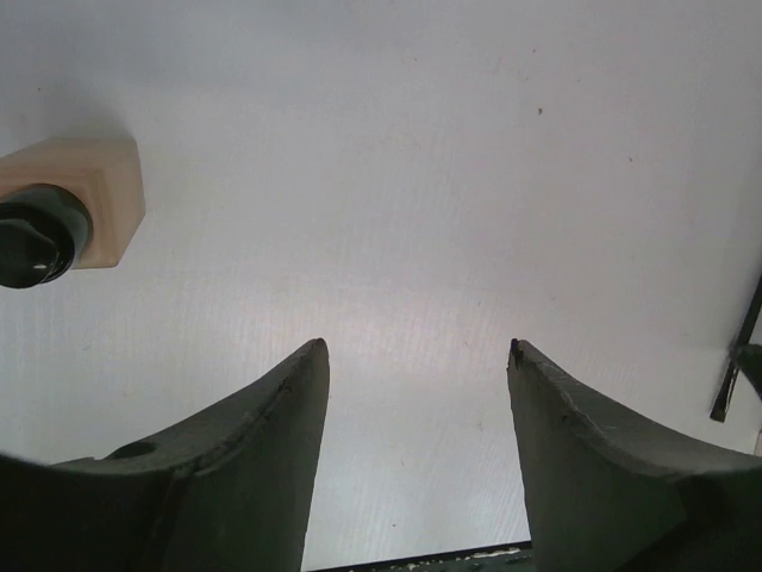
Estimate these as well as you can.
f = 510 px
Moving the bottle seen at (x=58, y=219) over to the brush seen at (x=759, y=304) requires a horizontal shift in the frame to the right.
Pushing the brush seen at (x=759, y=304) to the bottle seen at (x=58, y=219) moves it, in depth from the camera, closer
